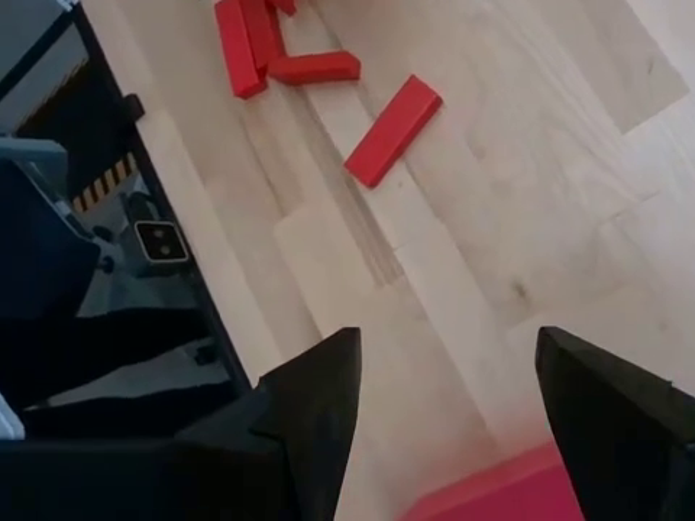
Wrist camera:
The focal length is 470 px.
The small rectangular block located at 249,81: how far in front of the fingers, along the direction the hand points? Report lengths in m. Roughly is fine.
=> 0.34 m.
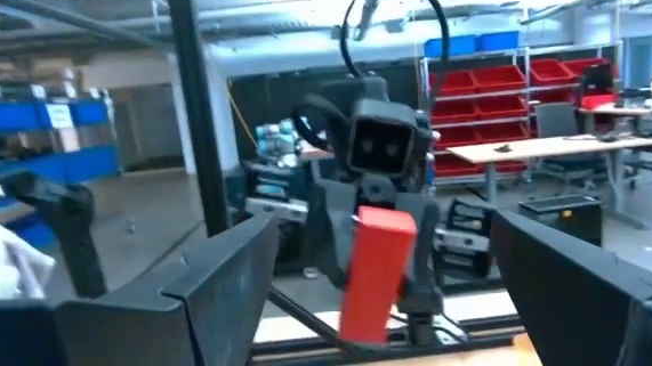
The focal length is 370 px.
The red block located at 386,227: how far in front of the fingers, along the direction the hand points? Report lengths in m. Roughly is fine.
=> 0.04 m.
